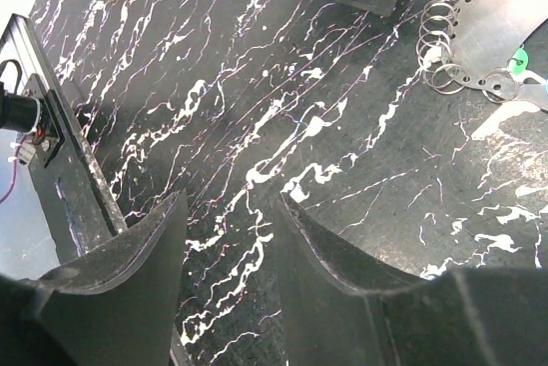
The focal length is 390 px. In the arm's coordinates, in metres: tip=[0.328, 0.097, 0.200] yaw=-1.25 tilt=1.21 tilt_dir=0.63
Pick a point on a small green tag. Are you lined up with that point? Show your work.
Small green tag: pixel (519, 60)
Going straight down, the gripper lands at: (386, 222)
Gap right in the image: about 0.096 m
Gap up in the image: about 0.100 m
Image right, in the arm's axes = (cos(yaw), sin(yaw)) = (cos(-1.25), sin(-1.25)) = (0.315, -0.949)
Image up, in the arm's axes = (-sin(yaw), cos(yaw)) = (0.949, 0.315)
Move = gap right * image right + gap up * image up = 0.096 * (0.315, -0.949) + 0.100 * (0.949, 0.315) = (0.125, -0.060) m
Goal = tip + move = (0.328, 0.097) + (0.125, -0.060) = (0.453, 0.037) m
Length of the move = sqrt(0.125^2 + (-0.060)^2) = 0.139 m
Lined up (within 0.02 m)? 0.139 >= 0.02, so no
